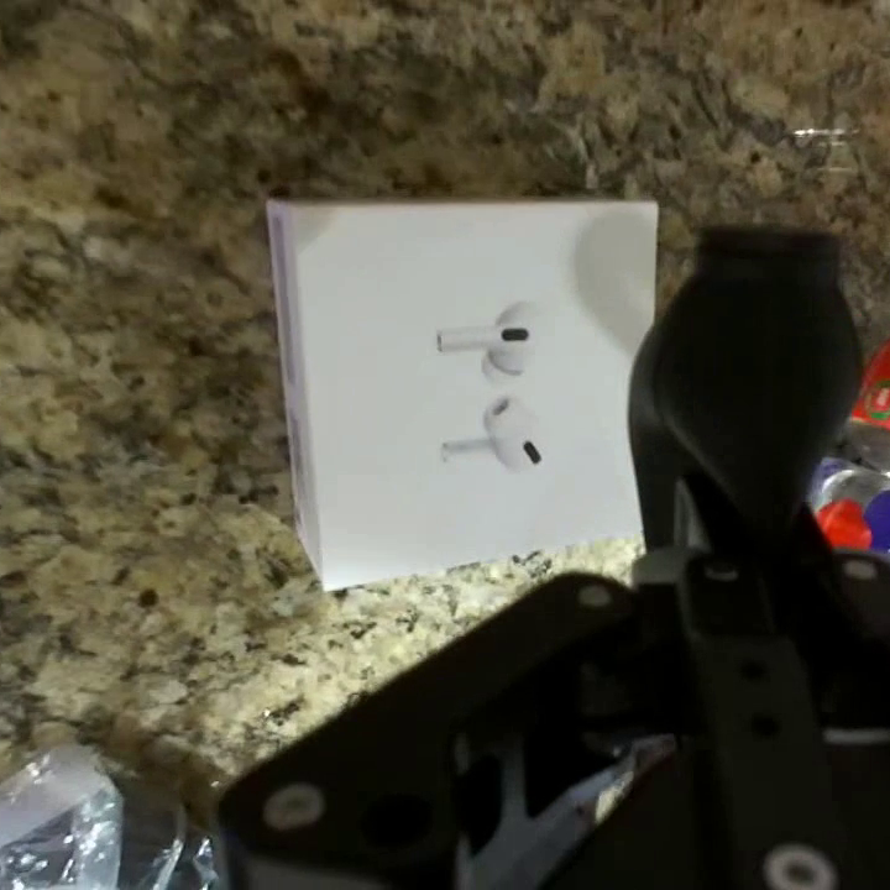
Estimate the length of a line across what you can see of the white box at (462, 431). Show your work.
True size ≈ 9.9 cm
Edges: (462, 203), (462, 563)
Size in the image = 563 - 203 = 360 px
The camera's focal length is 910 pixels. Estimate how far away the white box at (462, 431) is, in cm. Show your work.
Depth = focal length · true size / size in the image = 910 · 9.9 / 360 = 25.0 cm
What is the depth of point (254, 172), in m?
0.25
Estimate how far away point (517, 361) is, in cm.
25.0
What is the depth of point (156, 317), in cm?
25.0
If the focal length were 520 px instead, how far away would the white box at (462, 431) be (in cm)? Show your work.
Depth = focal length · true size / size in the image = 520 · 9.9 / 360 = 14.3 cm
